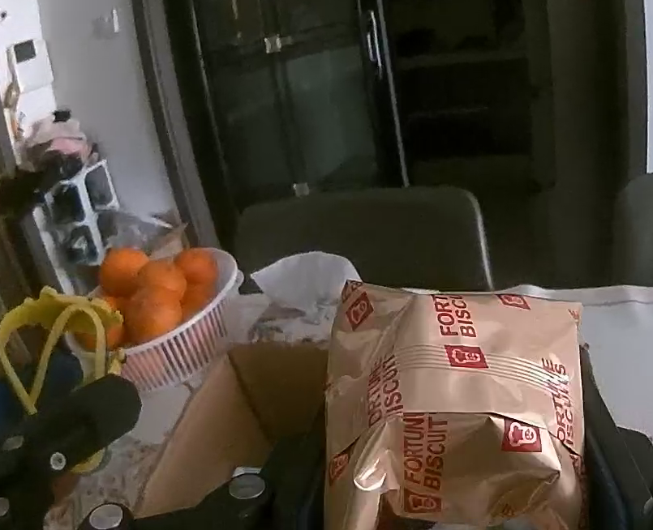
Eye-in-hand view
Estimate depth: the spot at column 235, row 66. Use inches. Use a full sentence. The spot at column 235, row 66 is at a depth of 62.7 in.
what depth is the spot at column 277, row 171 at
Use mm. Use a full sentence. The distance from the camera to the spot at column 277, row 171 is 1727 mm.
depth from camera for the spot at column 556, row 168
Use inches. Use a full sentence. Looking through the camera, the spot at column 556, row 168 is about 57.8 in away.
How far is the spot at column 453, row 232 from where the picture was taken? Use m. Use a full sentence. The spot at column 453, row 232 has a depth from the camera of 0.615 m.
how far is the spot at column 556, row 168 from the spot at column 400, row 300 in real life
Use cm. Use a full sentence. The distance separating the spot at column 400, row 300 and the spot at column 556, row 168 is roughly 158.2 cm.
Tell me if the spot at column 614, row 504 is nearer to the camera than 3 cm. no
